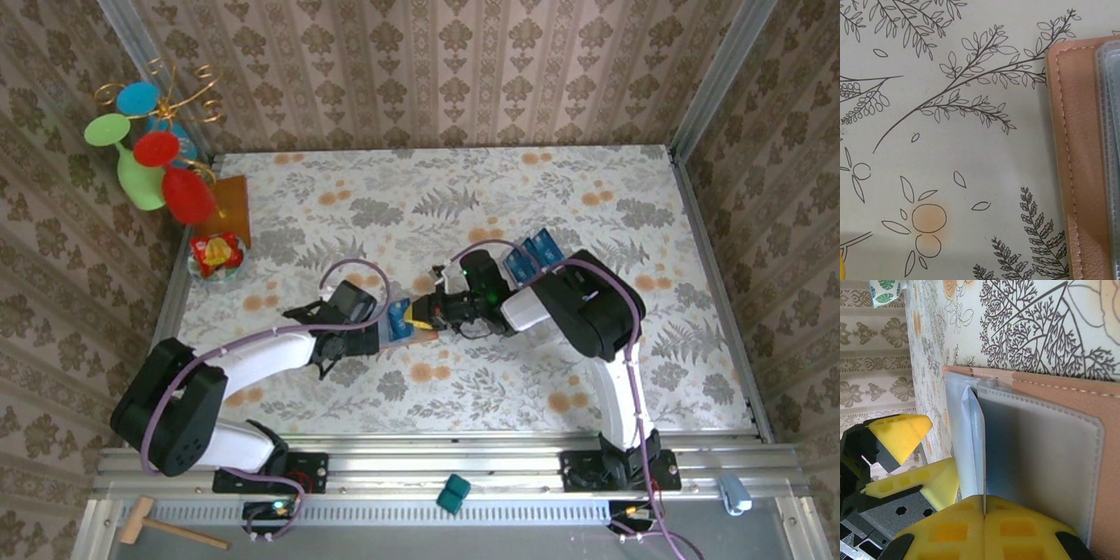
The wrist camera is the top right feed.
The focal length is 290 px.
(1) For the gripper to line up with the card holder at (1075, 162), what vertical move in the gripper's frame is needed?
Solution: Up 0.026 meters
(2) In gripper-forward terms, how far away is the card holder at (1075, 162) from the tips?
Solution: 0.020 meters
(3) to reach the card holder at (1075, 162) do the jaws go right?
Solution: Yes
